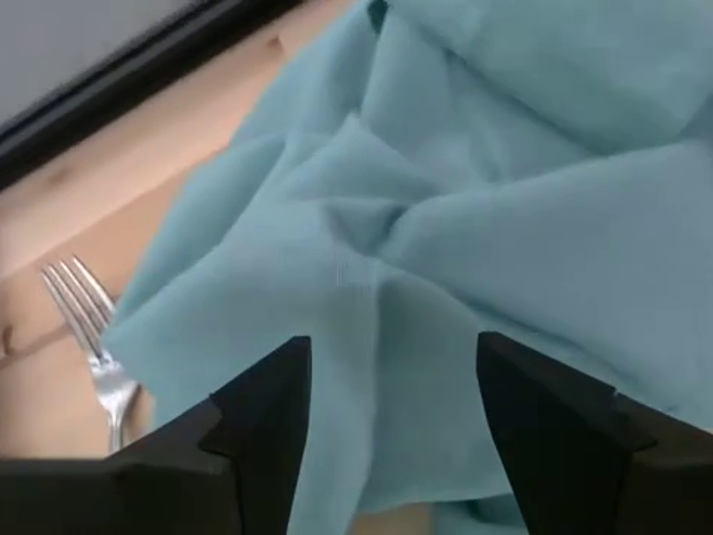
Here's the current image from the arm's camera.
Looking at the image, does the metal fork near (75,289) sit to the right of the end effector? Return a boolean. False
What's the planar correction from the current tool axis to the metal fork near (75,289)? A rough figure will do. 0.15 meters to the left, 0.03 meters down
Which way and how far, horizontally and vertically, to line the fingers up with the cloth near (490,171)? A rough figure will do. 0.04 meters to the right, 0.03 meters up
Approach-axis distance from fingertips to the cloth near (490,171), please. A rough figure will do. Around 0.07 meters
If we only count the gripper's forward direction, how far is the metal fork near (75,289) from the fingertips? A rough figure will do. Around 0.12 meters
